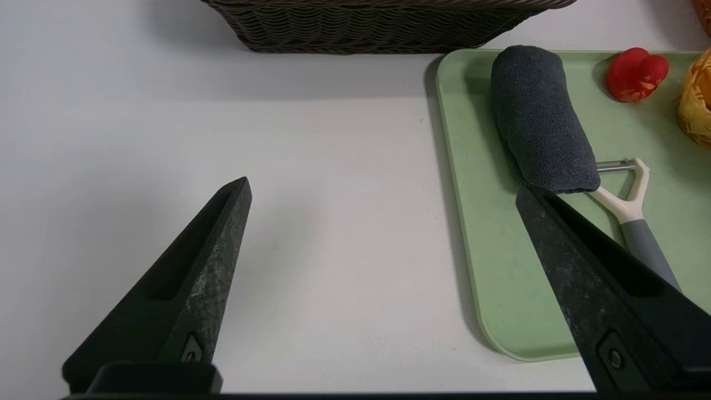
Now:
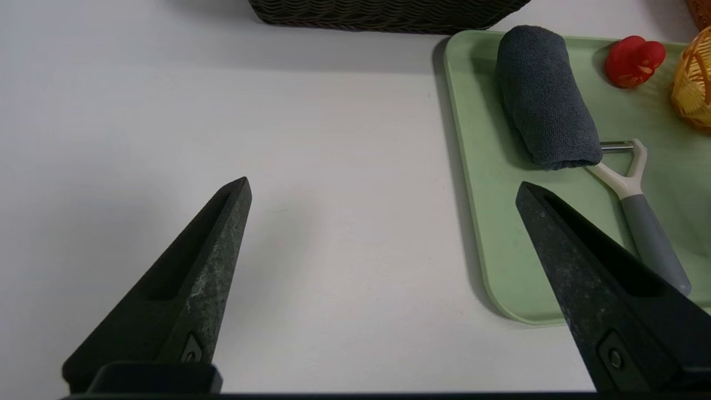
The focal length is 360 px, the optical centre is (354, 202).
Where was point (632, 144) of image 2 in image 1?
[634, 164]
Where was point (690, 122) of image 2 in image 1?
[696, 138]
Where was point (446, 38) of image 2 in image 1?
[439, 57]
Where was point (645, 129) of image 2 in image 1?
[648, 146]
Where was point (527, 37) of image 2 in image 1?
[521, 59]
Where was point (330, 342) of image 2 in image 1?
[319, 383]
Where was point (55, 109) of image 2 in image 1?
[44, 150]
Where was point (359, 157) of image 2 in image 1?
[348, 189]
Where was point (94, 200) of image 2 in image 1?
[84, 243]
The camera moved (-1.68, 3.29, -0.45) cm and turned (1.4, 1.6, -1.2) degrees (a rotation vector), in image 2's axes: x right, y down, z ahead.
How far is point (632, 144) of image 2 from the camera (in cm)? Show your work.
In image 1: (634, 164)
Lens distortion: small
Without the rotation = (634, 164) rotated by (-1.4, -1.6, 1.2) degrees = (618, 179)
Disparity in y = 179 - 144 = 35 px
Pixels from centre = 179 - 202 = -23 px
Depth = (focal length * move down - pixels from centre * move ahead) / disparity = (360 * 3.29 - (-23) * (-0.45)) / 35 = (1184.4 - 10.35) / 35 = 1174.05 / 35 = 33.5 cm
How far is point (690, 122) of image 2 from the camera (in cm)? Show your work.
In image 1: (696, 138)
Lens distortion: small
Without the rotation = (696, 138) rotated by (-1.4, -1.6, 1.2) degrees = (677, 155)
Disparity in y = 155 - 122 = 33 px
Pixels from centre = 155 - 202 = -47 px
Depth = (focal length * move down - pixels from centre * move ahead) / disparity = (360 * 3.29 - (-47) * (-0.45)) / 33 = (1184.4 - 21.15) / 33 = 1163.25 / 33 = 35.2 cm
